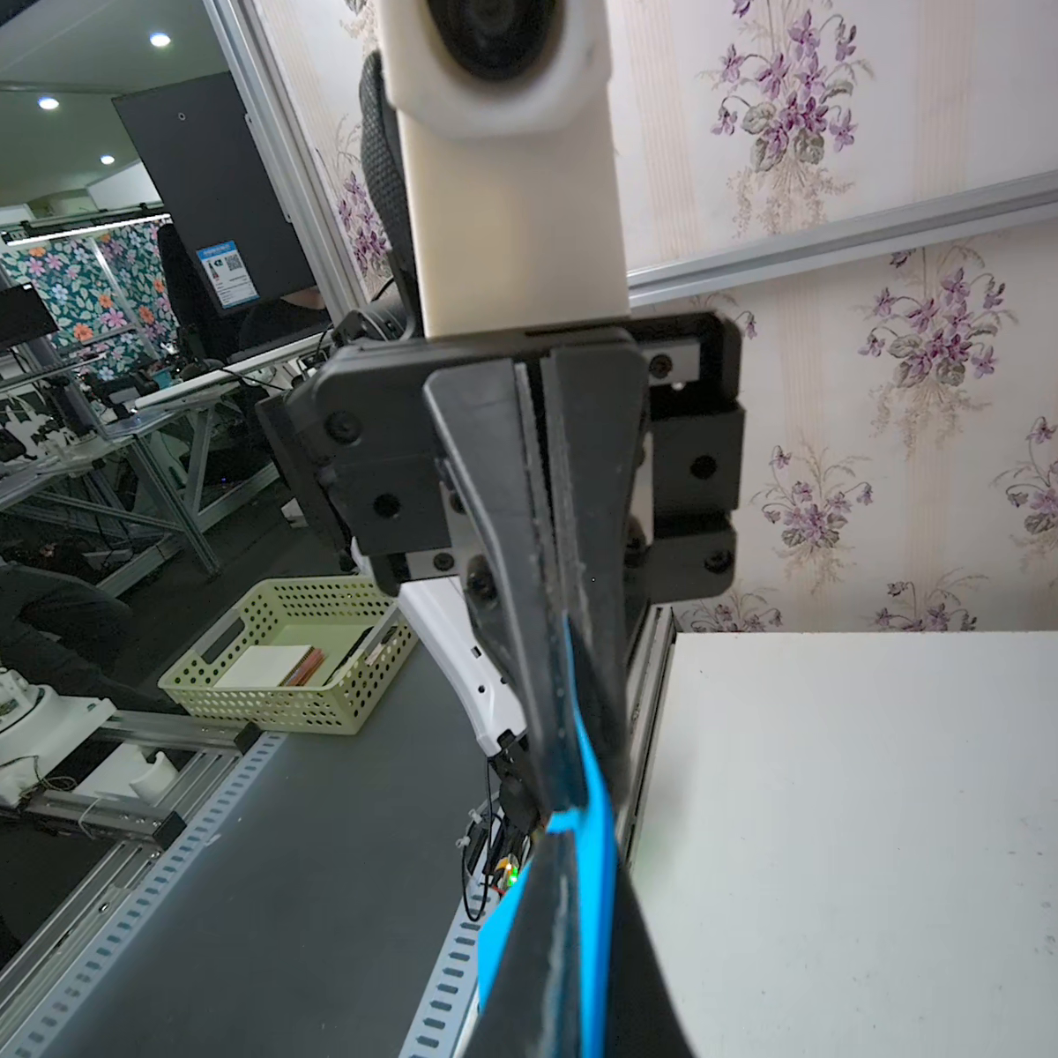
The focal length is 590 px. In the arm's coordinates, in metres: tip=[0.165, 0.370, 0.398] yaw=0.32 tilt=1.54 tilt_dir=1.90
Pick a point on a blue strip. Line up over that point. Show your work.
Blue strip: pixel (592, 823)
Spot straight below the gripper: (568, 864)
Error right in the image: about 0.008 m
Error up in the image: about -0.011 m (measured parallel to the ground, though from here the point appears above the landing spot)
Image right, in the arm's axes = (cos(yaw), sin(yaw)) = (cos(0.32), sin(0.32)) = (0.949, 0.315)
Image up, in the arm's axes = (-sin(yaw), cos(yaw)) = (-0.315, 0.949)
Move = error right * image right + error up * image up = 0.008 * (0.949, 0.315) + (-0.011) * (-0.315, 0.949) = (0.011, -0.008) m
Target = tip + move = (0.165, 0.370) + (0.011, -0.008) = (0.176, 0.362) m
Length of the move = sqrt(0.011^2 + (-0.008)^2) = 0.014 m
Lined up before the move (within 0.02 m)? 0.014 < 0.02, so yes
